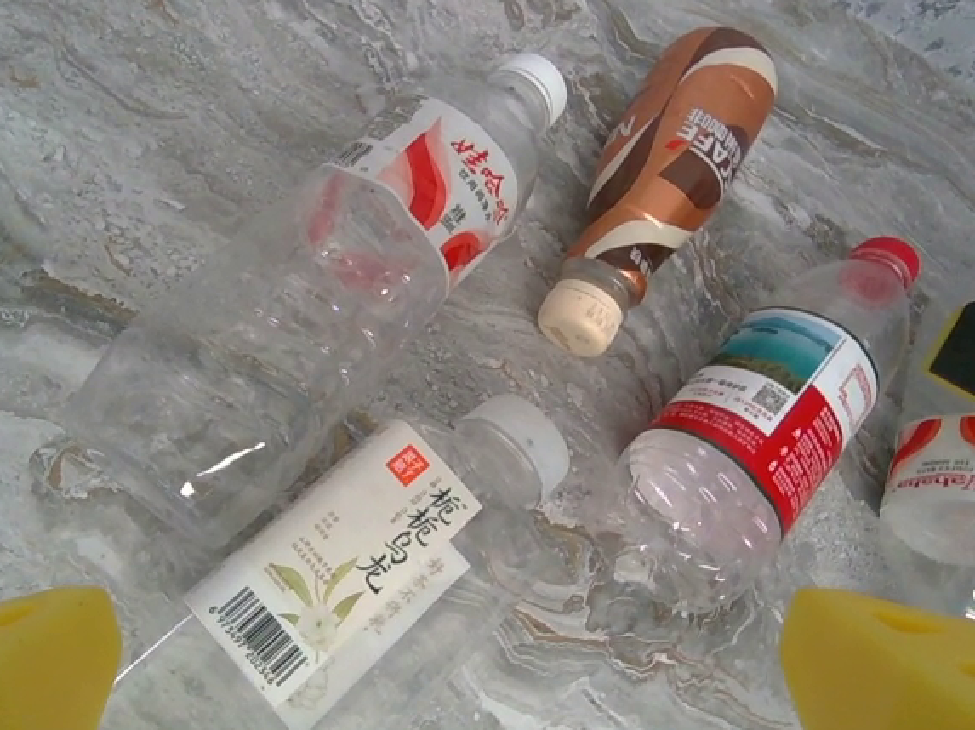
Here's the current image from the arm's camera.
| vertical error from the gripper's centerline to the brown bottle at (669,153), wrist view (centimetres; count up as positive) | +3.6 |
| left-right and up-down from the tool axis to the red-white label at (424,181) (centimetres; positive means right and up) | -0.8, +3.6 |
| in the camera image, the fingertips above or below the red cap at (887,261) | below |
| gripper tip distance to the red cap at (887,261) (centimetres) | 33.0 |
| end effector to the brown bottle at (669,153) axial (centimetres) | 22.1 |
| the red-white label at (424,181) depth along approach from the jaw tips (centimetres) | 14.9 |
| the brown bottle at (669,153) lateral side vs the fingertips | right |
